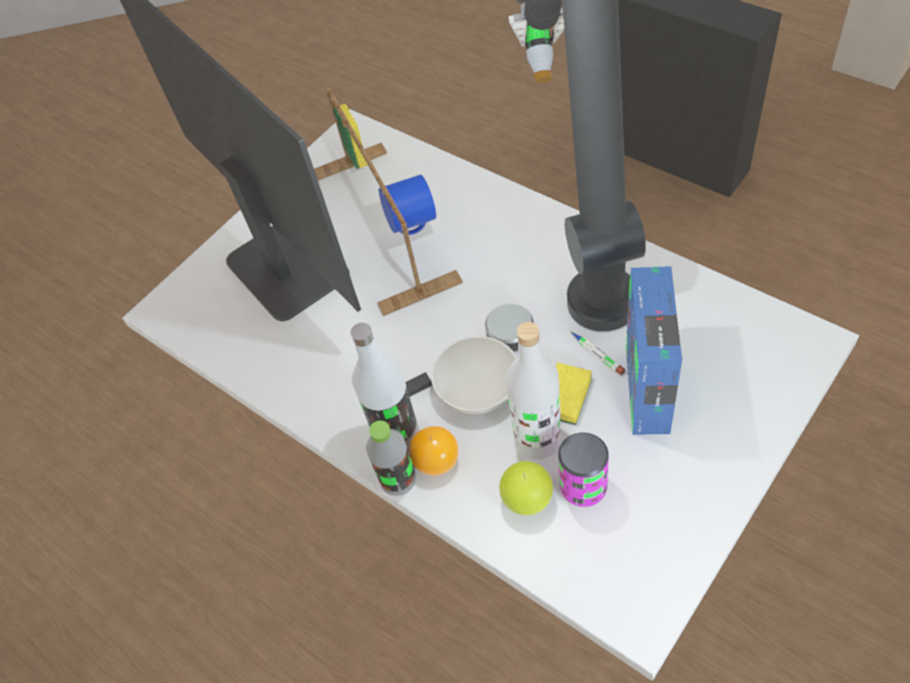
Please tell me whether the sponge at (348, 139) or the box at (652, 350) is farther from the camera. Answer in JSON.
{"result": "sponge"}
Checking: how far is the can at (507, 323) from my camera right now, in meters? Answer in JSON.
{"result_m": 1.55}
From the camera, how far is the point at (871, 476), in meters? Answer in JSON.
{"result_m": 2.34}
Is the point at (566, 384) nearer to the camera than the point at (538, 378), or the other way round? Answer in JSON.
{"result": "point at (538, 378)"}
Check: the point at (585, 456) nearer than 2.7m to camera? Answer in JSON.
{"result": true}
